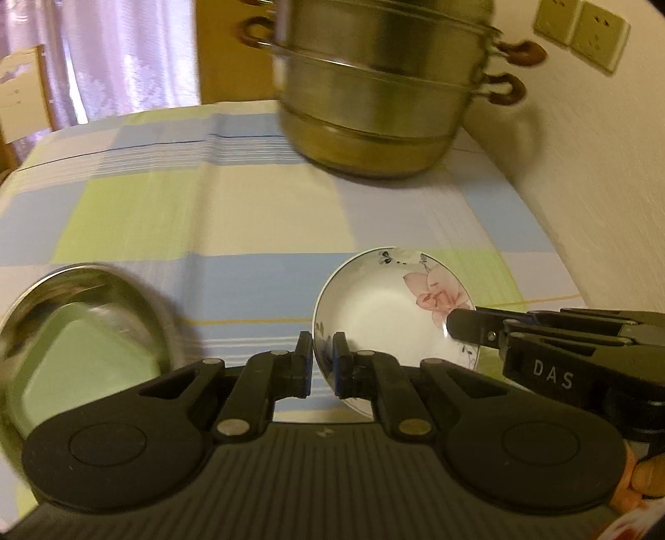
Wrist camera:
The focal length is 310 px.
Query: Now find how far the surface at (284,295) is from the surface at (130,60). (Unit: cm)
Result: 143.7 centimeters
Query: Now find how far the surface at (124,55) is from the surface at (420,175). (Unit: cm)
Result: 141.6 centimeters
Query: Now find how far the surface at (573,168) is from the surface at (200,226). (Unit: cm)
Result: 48.5 centimeters
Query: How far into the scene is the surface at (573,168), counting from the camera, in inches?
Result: 12.2 inches
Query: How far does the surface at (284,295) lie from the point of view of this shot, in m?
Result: 0.270 meters
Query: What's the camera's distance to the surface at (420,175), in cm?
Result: 40.5 centimeters
